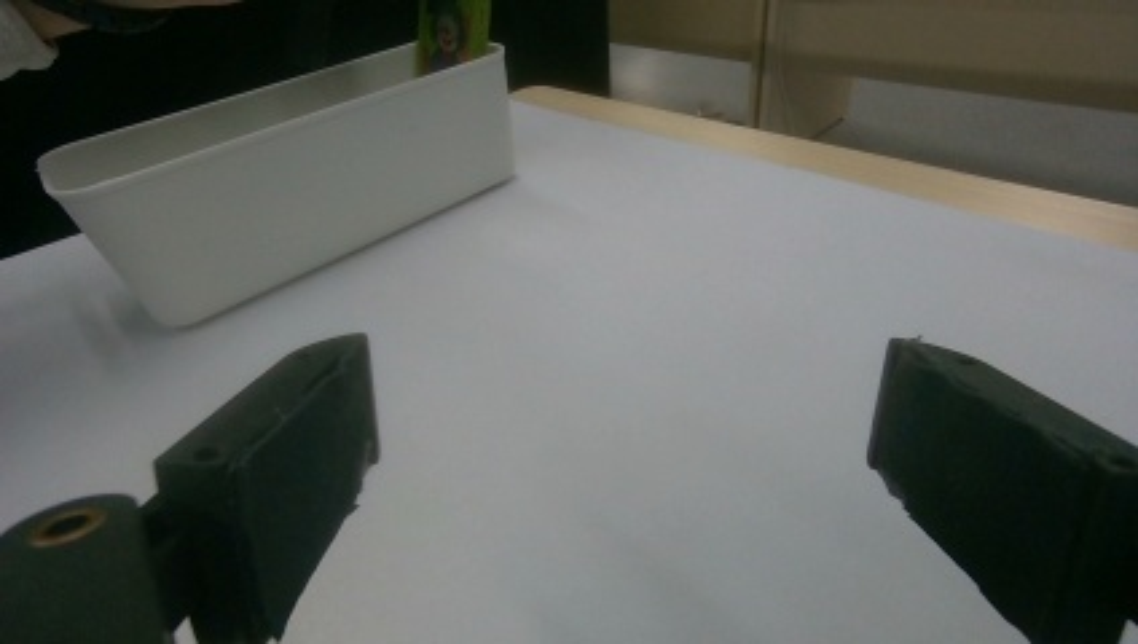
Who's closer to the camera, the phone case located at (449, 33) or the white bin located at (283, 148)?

white bin

